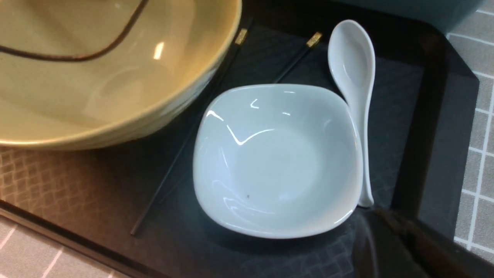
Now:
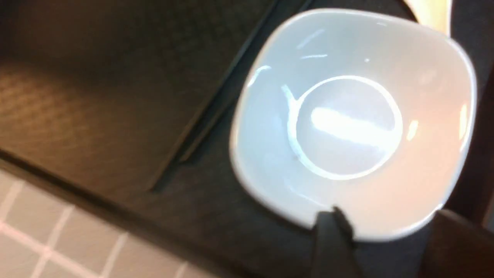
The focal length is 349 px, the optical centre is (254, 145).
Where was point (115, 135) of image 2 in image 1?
[110, 185]
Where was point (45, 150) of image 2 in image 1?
[42, 198]
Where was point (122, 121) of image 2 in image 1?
[118, 174]
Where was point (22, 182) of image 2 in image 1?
[15, 227]
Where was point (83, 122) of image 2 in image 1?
[82, 174]
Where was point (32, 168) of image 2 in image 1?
[27, 214]
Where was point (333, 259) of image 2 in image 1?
on the gripper
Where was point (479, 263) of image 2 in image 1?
on the gripper
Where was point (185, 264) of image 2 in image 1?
out of view
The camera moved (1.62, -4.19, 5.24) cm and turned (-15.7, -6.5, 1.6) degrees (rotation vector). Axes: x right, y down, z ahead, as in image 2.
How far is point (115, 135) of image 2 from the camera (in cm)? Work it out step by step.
In image 1: (110, 185)
Lens distortion: small
With the camera's turn undone = (110, 185) rotated by (15.7, 6.5, -1.6) degrees = (154, 92)
Shift in y = 92 - 135 = -43 px
Pixels from centre = 92 - 145 = -53 px
Depth = (focal length × move down - pixels from centre × move ahead) / shift = (349 × (-4.19) - (-53) × 5.24) / (-43) = (-1462.31 - (-277.72)) / (-43) = -1184.59 / (-43) = 27.5 cm
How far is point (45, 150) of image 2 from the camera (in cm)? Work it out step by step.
In image 1: (42, 198)
Lens distortion: small
With the camera's turn undone = (42, 198) rotated by (15.7, 6.5, -1.6) degrees = (94, 106)
Shift in x = 94 - 45 = 49 px
Pixels from centre = 94 - 254 = -160 px
Depth = (focal length × move right - pixels from centre × move ahead) / shift = (349 × 1.62 - (-160) × 5.24) / 49 = (565.38 - (-838.4)) / 49 = 1403.78 / 49 = 28.6 cm
